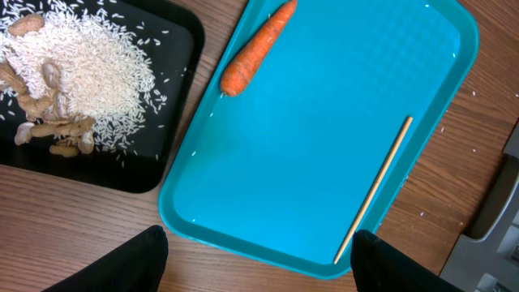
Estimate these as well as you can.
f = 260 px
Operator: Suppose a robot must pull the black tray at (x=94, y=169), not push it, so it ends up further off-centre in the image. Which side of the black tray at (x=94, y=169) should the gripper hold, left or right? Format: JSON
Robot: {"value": "left"}
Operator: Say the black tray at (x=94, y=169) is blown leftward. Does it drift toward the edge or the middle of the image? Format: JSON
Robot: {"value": "the edge"}
